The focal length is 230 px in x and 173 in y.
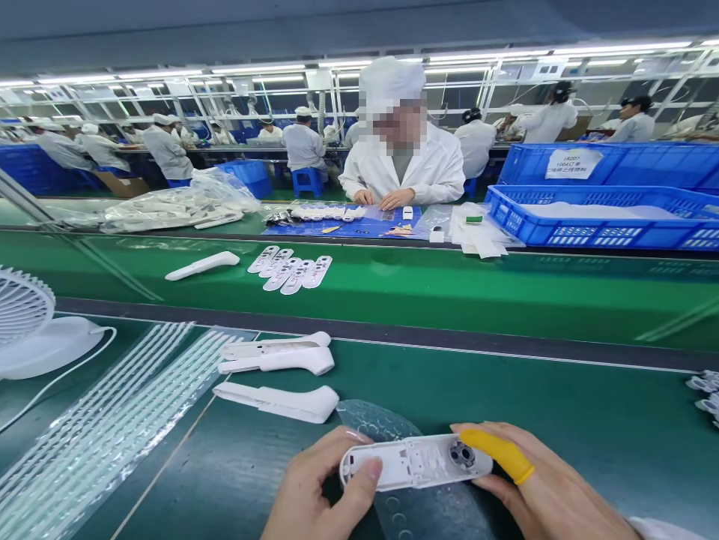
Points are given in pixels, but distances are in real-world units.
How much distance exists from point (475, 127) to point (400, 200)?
7.920 feet

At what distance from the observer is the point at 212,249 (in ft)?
2.902

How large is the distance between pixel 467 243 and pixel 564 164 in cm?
137.8

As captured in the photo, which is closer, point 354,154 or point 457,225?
point 457,225

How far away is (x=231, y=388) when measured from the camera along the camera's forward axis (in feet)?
0.930

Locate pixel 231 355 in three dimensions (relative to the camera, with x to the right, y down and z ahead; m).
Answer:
(-0.177, 0.158, 0.333)

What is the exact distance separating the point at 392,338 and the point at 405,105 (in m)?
0.862

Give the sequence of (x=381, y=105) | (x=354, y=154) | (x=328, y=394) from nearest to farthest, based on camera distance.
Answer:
(x=328, y=394), (x=381, y=105), (x=354, y=154)

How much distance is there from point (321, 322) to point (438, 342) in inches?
7.27

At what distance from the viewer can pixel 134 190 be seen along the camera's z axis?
351.0cm

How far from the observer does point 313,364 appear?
0.978 ft

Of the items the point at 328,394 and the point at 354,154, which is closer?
the point at 328,394

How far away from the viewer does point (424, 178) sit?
87.5 cm

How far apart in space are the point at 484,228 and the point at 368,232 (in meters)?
0.336

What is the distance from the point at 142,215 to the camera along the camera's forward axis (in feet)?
2.332

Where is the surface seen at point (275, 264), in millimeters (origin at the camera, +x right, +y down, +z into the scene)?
(-192, -16, 540)

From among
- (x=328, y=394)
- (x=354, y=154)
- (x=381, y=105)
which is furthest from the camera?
(x=354, y=154)

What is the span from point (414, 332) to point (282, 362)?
189mm

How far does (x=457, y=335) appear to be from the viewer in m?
0.340

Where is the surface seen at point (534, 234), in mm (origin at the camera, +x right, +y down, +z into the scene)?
(421, -112, 534)

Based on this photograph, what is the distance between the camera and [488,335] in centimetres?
33.9

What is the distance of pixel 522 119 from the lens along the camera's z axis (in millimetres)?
2237
